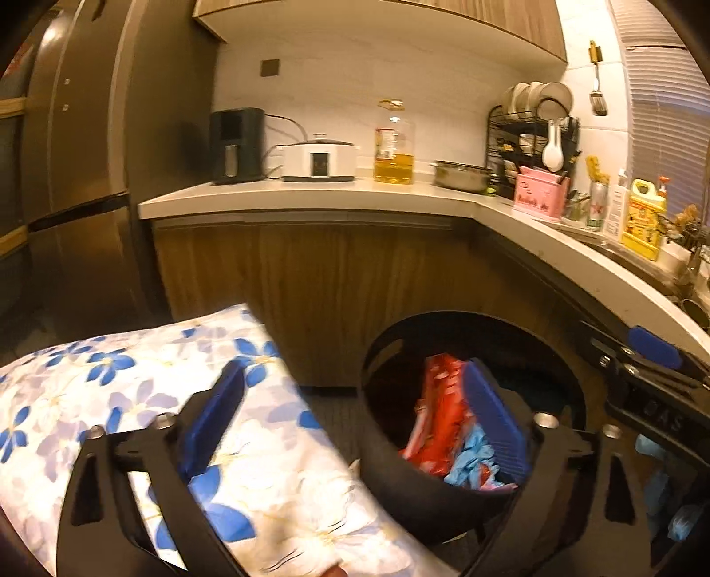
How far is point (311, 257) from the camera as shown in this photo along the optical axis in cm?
75.0

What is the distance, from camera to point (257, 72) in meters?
0.903

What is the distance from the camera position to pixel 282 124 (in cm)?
102.9

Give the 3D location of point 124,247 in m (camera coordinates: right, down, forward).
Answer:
(-0.650, -0.123, 0.569)

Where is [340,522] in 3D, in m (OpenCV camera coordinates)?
(-0.010, 0.187, 0.162)

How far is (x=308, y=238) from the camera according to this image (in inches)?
28.54

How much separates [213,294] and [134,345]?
0.467 m

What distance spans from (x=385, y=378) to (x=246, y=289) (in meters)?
0.604

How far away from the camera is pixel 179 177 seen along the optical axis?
2.700 feet

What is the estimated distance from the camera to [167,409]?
0.235 m

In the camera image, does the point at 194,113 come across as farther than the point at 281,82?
No

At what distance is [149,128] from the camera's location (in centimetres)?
57.3

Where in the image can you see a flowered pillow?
(111, 391)

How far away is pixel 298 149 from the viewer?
0.826 meters

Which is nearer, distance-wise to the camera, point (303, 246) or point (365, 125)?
point (303, 246)

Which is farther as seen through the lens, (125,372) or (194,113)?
(194,113)

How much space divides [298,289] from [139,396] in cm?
57.7

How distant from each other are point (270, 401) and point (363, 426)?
135 mm
